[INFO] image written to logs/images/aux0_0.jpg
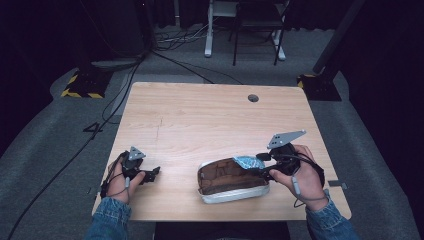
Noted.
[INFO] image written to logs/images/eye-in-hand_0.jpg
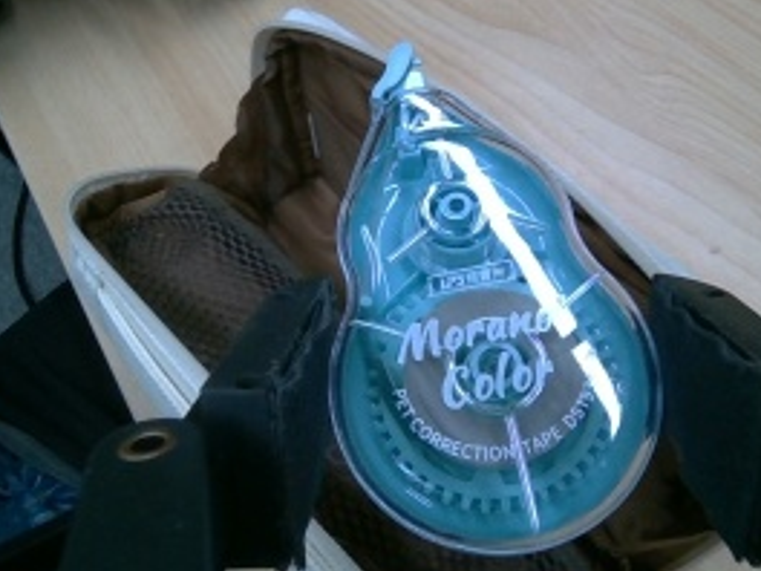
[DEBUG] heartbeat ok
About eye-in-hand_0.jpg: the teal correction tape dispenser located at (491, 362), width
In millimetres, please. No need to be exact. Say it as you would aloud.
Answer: Forty millimetres
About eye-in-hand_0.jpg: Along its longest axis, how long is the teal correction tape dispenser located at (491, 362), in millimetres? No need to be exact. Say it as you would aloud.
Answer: Sixty millimetres
